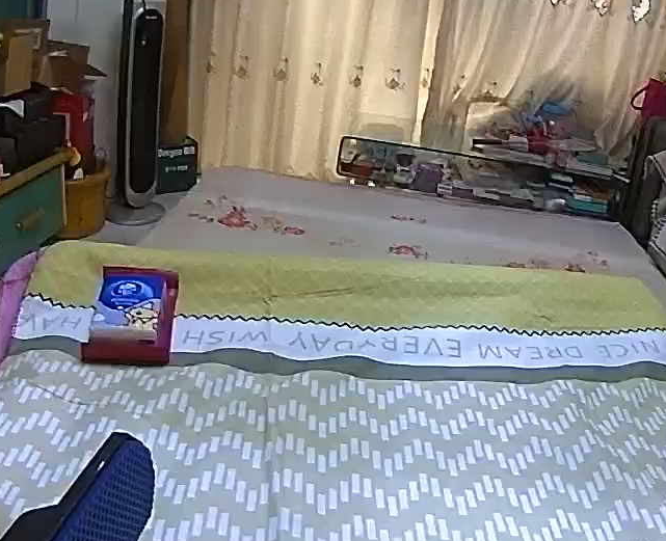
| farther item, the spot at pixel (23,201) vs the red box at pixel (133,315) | the spot at pixel (23,201) |
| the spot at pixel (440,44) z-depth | 9.5 feet |
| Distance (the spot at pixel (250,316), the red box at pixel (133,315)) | 0.3 feet |
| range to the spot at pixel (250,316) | 1.8 feet |
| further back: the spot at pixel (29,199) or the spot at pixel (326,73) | the spot at pixel (326,73) |
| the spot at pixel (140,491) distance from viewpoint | 0.3 feet |
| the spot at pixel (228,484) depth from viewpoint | 1.2 feet |
